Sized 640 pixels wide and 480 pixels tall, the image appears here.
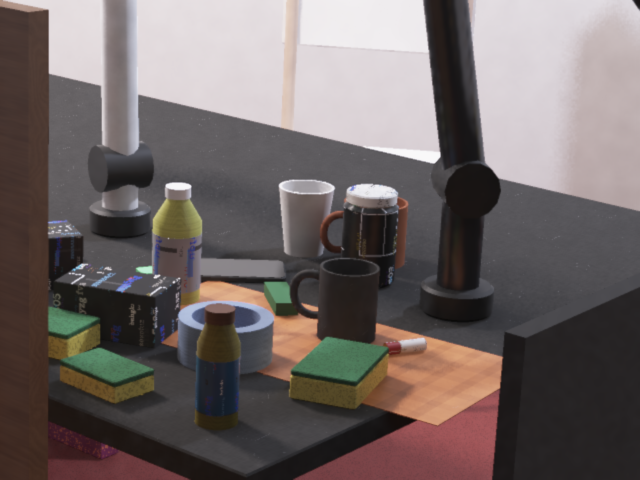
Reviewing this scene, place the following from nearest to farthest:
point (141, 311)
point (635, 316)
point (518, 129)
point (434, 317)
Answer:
point (635, 316)
point (141, 311)
point (434, 317)
point (518, 129)

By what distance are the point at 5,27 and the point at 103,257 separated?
3.161ft

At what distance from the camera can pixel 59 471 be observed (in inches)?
123.39

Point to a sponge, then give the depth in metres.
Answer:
(107, 375), 1.722 metres

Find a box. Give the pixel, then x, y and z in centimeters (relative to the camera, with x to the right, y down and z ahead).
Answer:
[122,302], at (-22.0, 7.0, 186.7)

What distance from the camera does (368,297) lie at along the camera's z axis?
1897 millimetres

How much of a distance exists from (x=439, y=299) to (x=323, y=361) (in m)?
0.28

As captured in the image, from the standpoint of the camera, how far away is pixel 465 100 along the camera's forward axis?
6.374 ft

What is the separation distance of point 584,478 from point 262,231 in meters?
0.95

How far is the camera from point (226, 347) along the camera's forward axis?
164.0 centimetres

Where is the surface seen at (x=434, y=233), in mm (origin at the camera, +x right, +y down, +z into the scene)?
(161, -9, 2363)

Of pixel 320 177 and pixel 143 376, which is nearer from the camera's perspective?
pixel 143 376

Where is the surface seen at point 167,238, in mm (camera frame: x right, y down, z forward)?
(-181, -2, 1990)

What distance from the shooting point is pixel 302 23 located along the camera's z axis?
12.103 ft

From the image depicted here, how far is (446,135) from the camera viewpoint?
6.433 ft

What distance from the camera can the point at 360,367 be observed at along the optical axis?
1755 mm

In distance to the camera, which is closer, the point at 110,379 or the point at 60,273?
the point at 110,379

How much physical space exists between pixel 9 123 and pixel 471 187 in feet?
2.68

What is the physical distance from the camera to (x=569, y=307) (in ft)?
4.59
